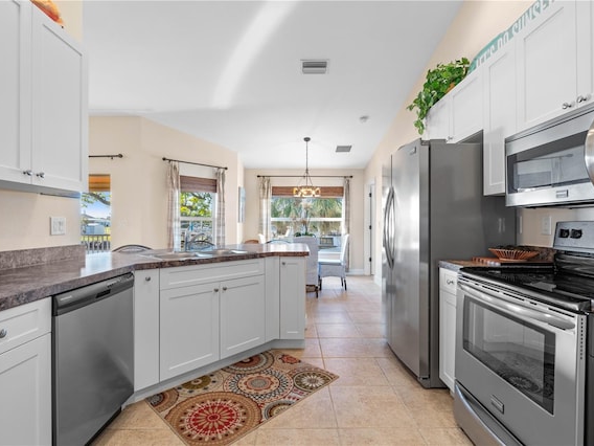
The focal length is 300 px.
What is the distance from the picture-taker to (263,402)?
6.22 feet

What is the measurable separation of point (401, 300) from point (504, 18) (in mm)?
2284

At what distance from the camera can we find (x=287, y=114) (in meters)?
4.43

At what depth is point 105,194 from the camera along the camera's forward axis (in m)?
4.29

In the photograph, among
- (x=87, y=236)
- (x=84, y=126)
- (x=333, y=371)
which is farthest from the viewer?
(x=87, y=236)

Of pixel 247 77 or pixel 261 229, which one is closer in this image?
pixel 247 77

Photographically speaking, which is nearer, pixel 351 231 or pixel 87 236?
pixel 87 236

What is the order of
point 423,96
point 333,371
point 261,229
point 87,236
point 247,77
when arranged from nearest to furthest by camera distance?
1. point 333,371
2. point 423,96
3. point 247,77
4. point 87,236
5. point 261,229

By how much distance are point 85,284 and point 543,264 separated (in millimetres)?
2417

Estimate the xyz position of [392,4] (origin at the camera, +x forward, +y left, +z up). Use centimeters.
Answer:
(268, -86, 197)

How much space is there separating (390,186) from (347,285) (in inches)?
135

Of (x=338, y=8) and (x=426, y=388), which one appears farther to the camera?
(x=338, y=8)

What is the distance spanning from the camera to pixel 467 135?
2214mm

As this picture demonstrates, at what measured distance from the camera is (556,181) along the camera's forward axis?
1.47 metres

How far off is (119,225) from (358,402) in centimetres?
391

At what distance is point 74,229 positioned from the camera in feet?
6.80

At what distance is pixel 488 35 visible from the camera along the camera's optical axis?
2416 millimetres

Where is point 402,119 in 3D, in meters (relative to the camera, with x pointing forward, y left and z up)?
(4.31, -1.53, 1.50)

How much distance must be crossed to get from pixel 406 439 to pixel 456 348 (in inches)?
22.2

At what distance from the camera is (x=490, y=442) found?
1350 millimetres

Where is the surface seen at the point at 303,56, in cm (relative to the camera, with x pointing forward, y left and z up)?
(324, -7, 183)

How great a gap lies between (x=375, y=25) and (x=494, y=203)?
2.06 m

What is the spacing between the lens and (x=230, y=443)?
1545 mm
